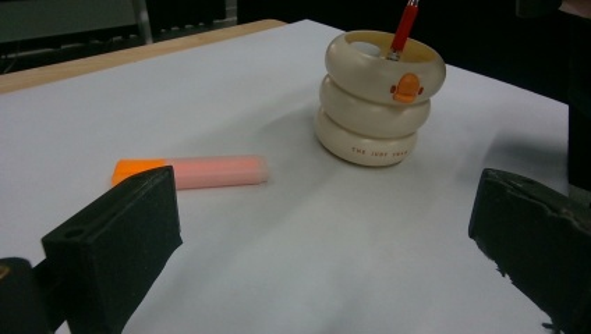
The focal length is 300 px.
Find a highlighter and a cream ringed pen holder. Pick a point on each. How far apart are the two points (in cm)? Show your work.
Highlighter: at (190, 170), depth: about 23.4 cm
Cream ringed pen holder: at (377, 98), depth: about 23.7 cm
Gap across the image: about 15.6 cm
Depth gap = 23.7 - 23.4 = 0.3 cm
Total distance = sqrt(gap across the image^2 + depth gap^2) = sqrt(15.6^2 + 0.3^2) = 15.6 cm
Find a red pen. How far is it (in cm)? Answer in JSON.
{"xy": [406, 22], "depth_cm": 26.9}
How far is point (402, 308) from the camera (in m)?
0.183
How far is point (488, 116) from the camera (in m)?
0.403
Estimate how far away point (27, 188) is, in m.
0.218
